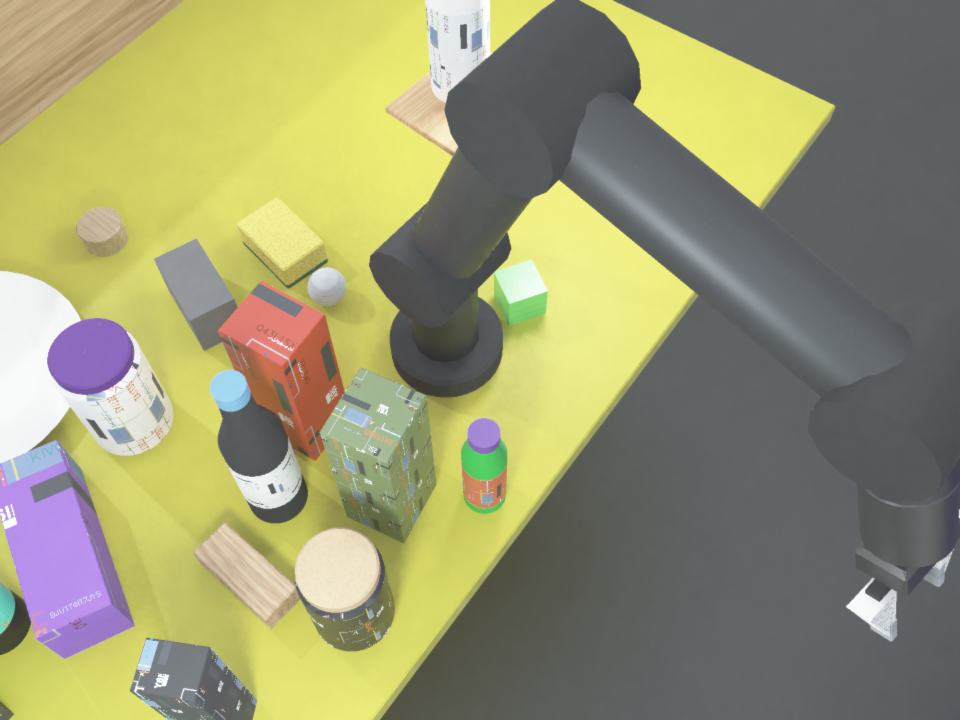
### What's the depth of the block seen at (x=197, y=291) in this frame, in mm?
Roughly 1096 mm.

### Which sits further from the lens, the surface at (x=139, y=416) or the box seen at (x=381, y=453)?
The surface at (x=139, y=416) is more distant.

### Relative to the camera, is the surface at (x=227, y=656) nearer than the surface at (x=903, y=333)? True or false?
False

